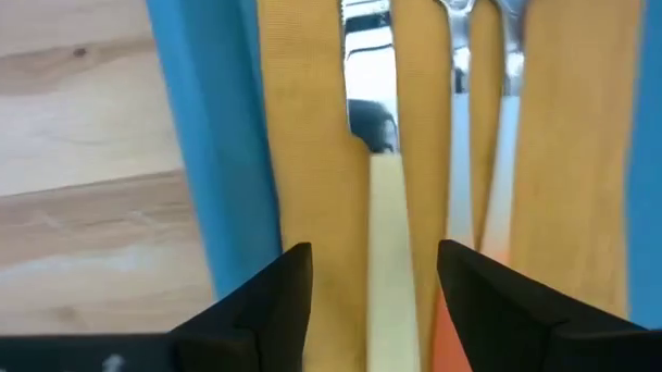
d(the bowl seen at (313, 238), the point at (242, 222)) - No bowl in this image
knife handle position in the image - (386, 307)
